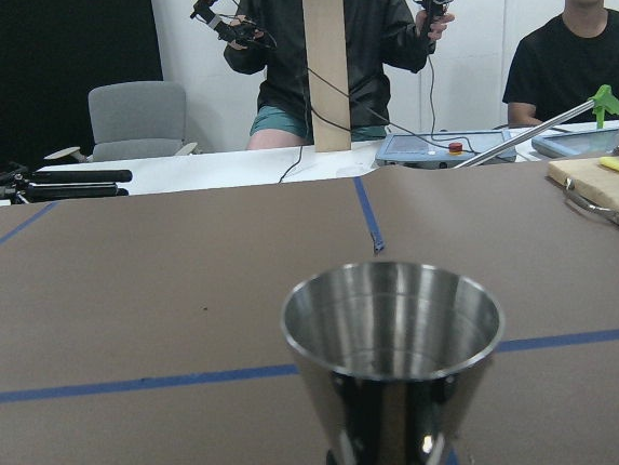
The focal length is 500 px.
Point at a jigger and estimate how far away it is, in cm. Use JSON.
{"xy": [392, 341], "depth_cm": 22.6}
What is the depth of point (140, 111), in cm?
220.9
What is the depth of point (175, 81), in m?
2.397
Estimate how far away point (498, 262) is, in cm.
42.5
